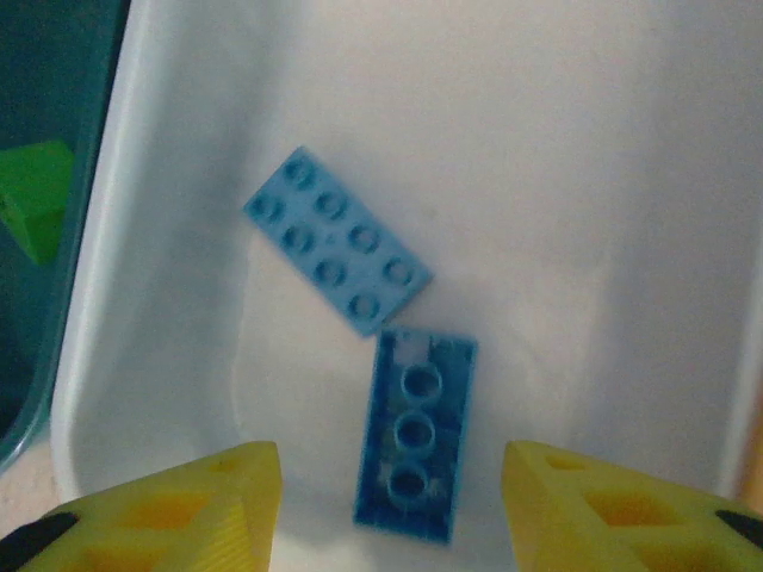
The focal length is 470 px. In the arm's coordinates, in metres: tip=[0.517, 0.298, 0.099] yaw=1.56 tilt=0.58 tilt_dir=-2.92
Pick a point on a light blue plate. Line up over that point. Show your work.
Light blue plate: at (337, 241)
Where the gripper would land: (415, 419)
Error right in the image ≈ -0.026 m
Error up in the image ≈ 0.058 m
Image right, in the arm's axes = (cos(yaw), sin(yaw)) = (cos(1.56), sin(1.56)) = (0.011, 1.000)
Image up, in the arm's axes = (-sin(yaw), cos(yaw)) = (-1.000, 0.011)
Move = error right · image right + error up · image up = -0.026 · (0.011, 1.000) + 0.058 · (-1.000, 0.011) = (-0.058, -0.025) m
Target = tip + move = (0.517, 0.298) + (-0.058, -0.025) = (0.459, 0.273) m
Distance to move = √((-0.058)² + (-0.025)²) = 0.063 m
Lined up before the move (within 0.02 m)? 0.063 ≥ 0.02, so no
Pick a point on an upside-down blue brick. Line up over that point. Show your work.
Upside-down blue brick: at (416, 434)
Where the gripper would land: (415, 419)
Error right in the image ≈ 0.000 m
Error up in the image ≈ -0.005 m
Image right, in the arm's axes = (cos(yaw), sin(yaw)) = (cos(1.56), sin(1.56)) = (0.011, 1.000)
Image up, in the arm's axes = (-sin(yaw), cos(yaw)) = (-1.000, 0.011)
Move = error right · image right + error up · image up = 0.000 · (0.011, 1.000) + (-0.005) · (-1.000, 0.011) = (0.005, 0.000) m
Target = tip + move = (0.517, 0.298) + (0.005, 0.000) = (0.522, 0.298) m
Distance to move = √(0.005² + 0.000²) = 0.005 m
Lined up before the move (within 0.02 m)? 0.005 < 0.02, so yes
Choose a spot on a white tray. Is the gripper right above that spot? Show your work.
White tray: at (596, 178)
Where the gripper would land: (415, 419)
Error right in the image ≈ 0.063 m
Error up in the image ≈ 0.081 m
Image right, in the arm's axes = (cos(yaw), sin(yaw)) = (cos(1.56), sin(1.56)) = (0.011, 1.000)
Image up, in the arm's axes = (-sin(yaw), cos(yaw)) = (-1.000, 0.011)
Move = error right · image right + error up · image up = 0.063 · (0.011, 1.000) + 0.081 · (-1.000, 0.011) = (-0.080, 0.064) m
Target = tip + move = (0.517, 0.298) + (-0.080, 0.064) = (0.437, 0.362) m
Distance to move = √((-0.080)² + 0.064²) = 0.102 m
Lined up (within 0.02 m)? 0.102 ≥ 0.02, so no
